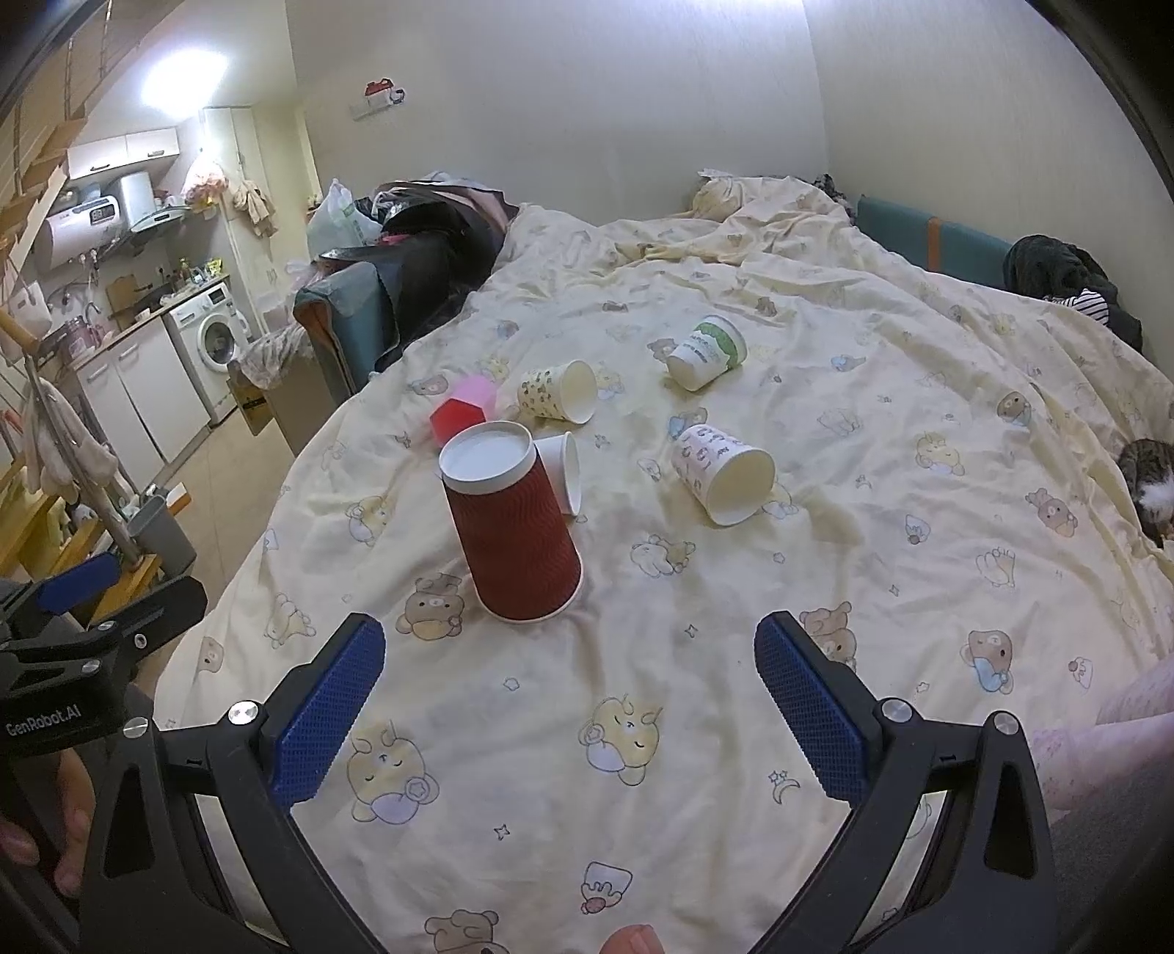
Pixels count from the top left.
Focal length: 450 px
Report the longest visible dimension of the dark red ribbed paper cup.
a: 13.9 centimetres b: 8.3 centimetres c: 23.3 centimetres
a: 13.9 centimetres
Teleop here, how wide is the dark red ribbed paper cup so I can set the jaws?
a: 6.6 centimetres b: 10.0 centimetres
a: 6.6 centimetres
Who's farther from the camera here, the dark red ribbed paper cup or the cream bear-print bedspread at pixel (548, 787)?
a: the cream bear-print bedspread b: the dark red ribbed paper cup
b: the dark red ribbed paper cup
